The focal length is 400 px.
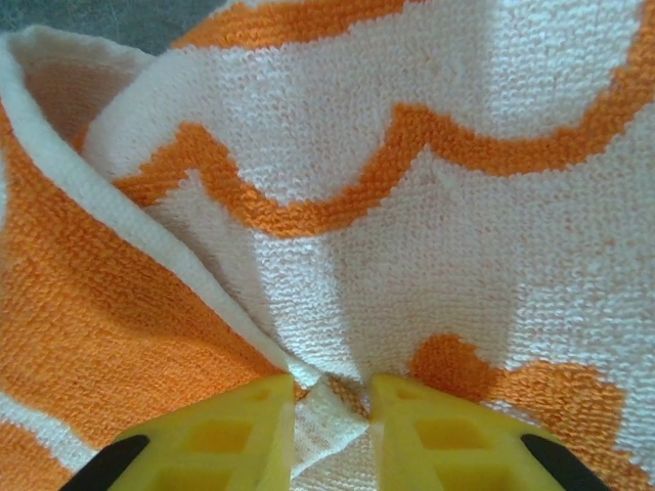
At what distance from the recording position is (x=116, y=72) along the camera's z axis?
9.3 centimetres

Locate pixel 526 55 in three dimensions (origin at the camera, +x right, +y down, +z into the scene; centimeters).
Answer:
(3.3, -3.1, 6.7)

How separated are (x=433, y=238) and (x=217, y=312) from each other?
0.048 m

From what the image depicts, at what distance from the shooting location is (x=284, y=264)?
0.265 feet

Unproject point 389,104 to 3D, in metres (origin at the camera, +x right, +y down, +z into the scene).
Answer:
(0.010, -0.025, 0.072)

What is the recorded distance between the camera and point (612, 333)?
7.1 cm

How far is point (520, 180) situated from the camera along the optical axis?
7.1cm

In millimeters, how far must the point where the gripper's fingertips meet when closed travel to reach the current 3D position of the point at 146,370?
46

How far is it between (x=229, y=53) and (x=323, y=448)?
3.41 inches

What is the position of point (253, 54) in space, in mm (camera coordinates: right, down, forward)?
(-14, -35, 73)

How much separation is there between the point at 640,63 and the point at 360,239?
54 mm

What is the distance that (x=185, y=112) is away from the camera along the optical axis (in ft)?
0.254

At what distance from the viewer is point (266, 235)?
80 mm

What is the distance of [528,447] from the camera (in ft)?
0.199

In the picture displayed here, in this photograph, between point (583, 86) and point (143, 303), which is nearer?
point (583, 86)

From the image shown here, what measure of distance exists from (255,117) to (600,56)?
0.060 metres

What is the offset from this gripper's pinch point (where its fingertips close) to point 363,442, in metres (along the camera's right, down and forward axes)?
(0.007, 0.012, 0.001)

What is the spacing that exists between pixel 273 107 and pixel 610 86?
0.057 m

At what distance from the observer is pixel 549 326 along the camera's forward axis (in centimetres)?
7.3

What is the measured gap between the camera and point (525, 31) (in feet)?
0.216

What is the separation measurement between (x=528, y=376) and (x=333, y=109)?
0.063 metres

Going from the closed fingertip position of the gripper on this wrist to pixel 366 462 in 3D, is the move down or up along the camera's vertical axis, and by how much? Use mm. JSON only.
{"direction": "down", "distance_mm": 19}

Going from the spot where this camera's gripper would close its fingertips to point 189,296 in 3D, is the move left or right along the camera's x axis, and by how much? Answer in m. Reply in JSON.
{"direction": "left", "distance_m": 0.031}

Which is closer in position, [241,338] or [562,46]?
[562,46]
